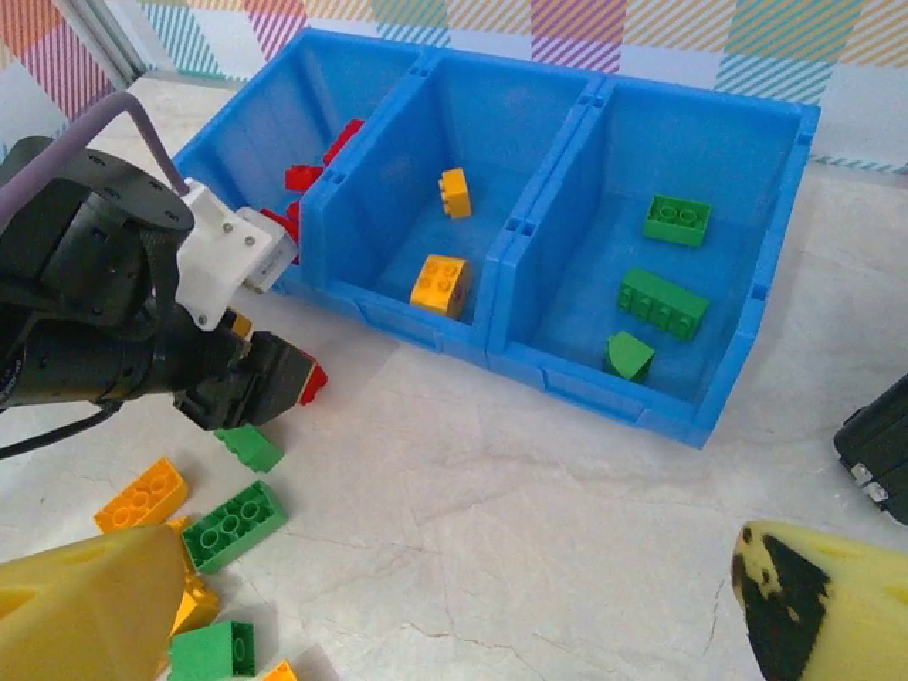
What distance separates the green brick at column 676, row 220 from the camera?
47.1 cm
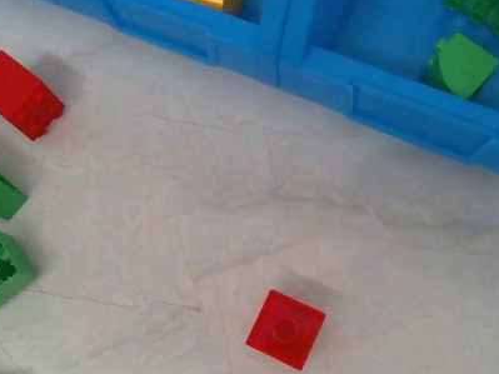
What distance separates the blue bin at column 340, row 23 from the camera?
29.0 cm
